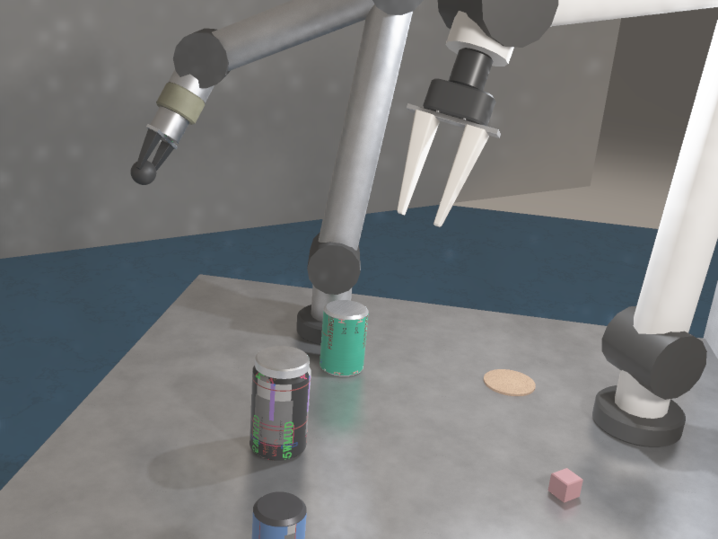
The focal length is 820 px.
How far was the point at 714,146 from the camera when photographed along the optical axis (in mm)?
1104

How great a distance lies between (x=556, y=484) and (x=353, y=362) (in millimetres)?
398

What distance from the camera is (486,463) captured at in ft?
3.778

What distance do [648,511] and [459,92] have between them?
23.45 inches

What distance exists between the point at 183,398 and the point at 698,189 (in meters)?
0.804

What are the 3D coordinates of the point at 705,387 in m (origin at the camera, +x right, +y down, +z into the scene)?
(0.602, 0.205, 1.425)

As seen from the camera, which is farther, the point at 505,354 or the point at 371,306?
the point at 371,306

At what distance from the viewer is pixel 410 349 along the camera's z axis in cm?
147.4

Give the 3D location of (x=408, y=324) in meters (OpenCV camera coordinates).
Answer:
(0.095, 0.106, 1.573)

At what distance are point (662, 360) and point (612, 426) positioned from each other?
13.4 centimetres

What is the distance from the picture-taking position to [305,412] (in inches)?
43.66

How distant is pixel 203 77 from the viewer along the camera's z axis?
1385 millimetres

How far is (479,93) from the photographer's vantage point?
965 mm

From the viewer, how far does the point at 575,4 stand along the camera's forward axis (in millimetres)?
980

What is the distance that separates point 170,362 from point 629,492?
73.5 centimetres

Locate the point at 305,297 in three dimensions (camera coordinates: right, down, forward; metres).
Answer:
(-0.108, 0.057, 1.656)

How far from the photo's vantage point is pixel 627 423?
122.2 centimetres

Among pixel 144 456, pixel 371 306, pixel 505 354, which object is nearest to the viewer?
pixel 144 456

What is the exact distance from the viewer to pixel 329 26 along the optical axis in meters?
1.324

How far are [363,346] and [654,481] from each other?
486 millimetres

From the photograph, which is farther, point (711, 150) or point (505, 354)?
point (505, 354)

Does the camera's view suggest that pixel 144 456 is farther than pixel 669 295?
No

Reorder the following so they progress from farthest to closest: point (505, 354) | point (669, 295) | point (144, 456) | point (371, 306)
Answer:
point (371, 306), point (505, 354), point (669, 295), point (144, 456)
